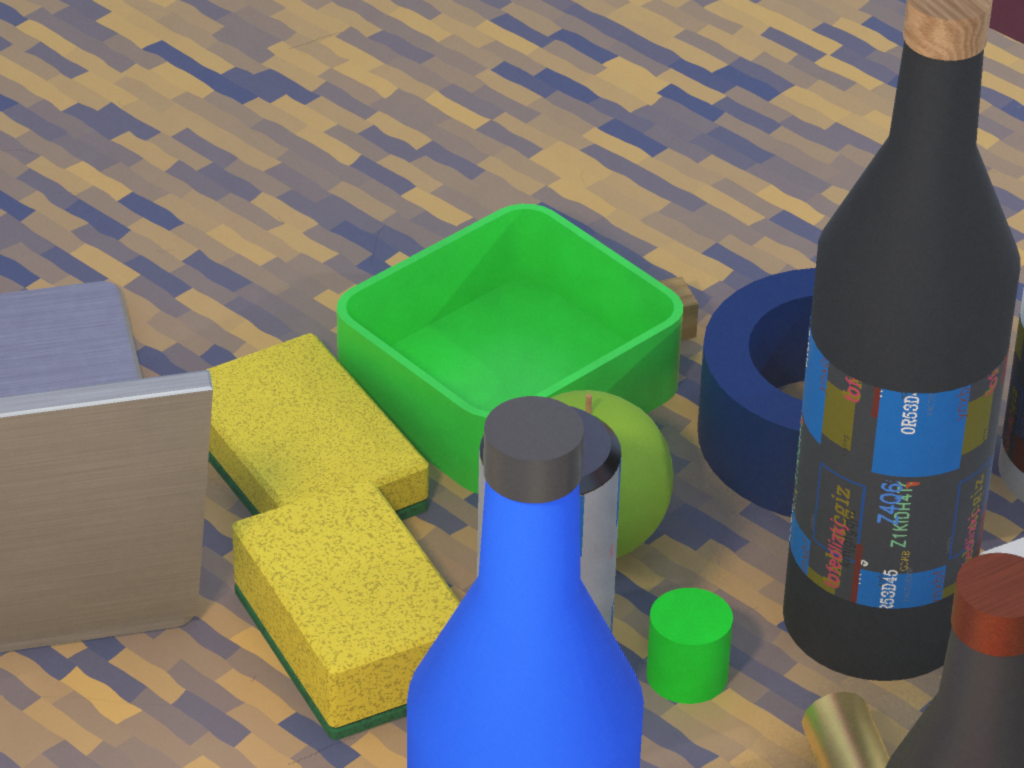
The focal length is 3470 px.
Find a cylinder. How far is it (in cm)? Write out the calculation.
Pixel: (689, 645)
Endpoints: (684, 703), (693, 588)
Span in the image = √((693 - 684)² + (703 - 588)²) = 115 px
Real span ≈ 4.5 cm
Depth = focal length · real span / span in the image = 3470 · 4.5 / 115 = 135.8 cm
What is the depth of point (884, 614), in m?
1.364
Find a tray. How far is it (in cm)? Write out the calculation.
Pixel: (505, 330)
Endpoints: (383, 411), (645, 273)
Span in the image = √((645 - 383)² + (411 - 273)²) = 296 px
Real span ≈ 13.2 cm
Depth = focal length · real span / span in the image = 3470 · 13.2 / 296 = 154.7 cm
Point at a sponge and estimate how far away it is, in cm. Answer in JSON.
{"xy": [306, 432], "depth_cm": 145.6}
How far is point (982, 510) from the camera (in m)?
1.357
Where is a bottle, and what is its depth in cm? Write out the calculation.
Pixel: (903, 372)
Endpoints: (810, 328), (1008, 348)
Span in the image = √((1008 - 810)² + (348 - 328)²) = 199 px
Real span ≈ 7.4 cm
Depth = focal length · real span / span in the image = 3470 · 7.4 / 199 = 129.0 cm
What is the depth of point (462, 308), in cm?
156.1
